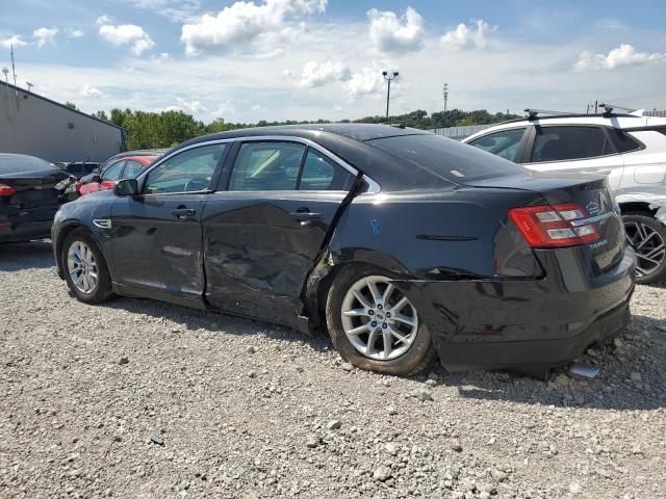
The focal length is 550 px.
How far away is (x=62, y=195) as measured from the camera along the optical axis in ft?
27.6

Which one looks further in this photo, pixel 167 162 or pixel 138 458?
pixel 167 162

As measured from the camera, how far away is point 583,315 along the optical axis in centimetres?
294

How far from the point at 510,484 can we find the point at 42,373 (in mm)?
3101

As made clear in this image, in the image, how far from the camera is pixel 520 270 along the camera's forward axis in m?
2.94

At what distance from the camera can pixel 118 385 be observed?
3555 millimetres

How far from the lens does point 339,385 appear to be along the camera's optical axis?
3.42 m

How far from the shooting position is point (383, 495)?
7.85 ft

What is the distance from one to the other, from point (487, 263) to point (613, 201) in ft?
3.53

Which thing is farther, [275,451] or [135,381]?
[135,381]

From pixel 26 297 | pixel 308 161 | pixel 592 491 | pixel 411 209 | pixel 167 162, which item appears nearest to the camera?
pixel 592 491

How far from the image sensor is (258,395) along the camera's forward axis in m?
3.34

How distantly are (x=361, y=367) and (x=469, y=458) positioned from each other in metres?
1.09

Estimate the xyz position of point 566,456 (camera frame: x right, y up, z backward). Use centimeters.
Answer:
(109, -97, -259)

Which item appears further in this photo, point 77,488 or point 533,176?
point 533,176

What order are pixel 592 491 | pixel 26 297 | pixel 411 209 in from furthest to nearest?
pixel 26 297, pixel 411 209, pixel 592 491

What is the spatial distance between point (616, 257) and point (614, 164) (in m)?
2.85

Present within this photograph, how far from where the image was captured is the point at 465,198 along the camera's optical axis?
3086 mm

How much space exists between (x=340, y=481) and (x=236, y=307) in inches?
77.7

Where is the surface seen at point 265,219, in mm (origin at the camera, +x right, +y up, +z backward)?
(-475, 210, -3908)

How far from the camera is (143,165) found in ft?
31.0

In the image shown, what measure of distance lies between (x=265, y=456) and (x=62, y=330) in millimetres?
2791

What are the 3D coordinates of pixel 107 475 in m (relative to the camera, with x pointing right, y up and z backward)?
(-1.06, -1.07, -2.61)
